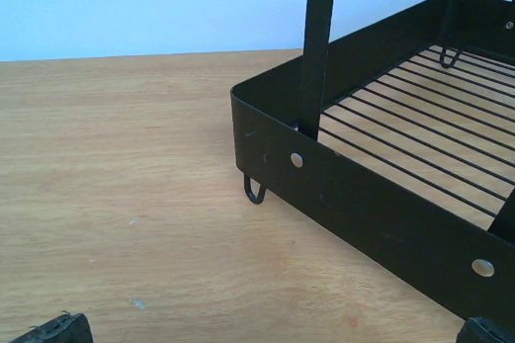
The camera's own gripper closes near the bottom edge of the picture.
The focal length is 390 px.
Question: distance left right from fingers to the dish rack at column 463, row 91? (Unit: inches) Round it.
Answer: 7 right

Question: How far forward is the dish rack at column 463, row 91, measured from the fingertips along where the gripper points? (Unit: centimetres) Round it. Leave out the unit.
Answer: 30

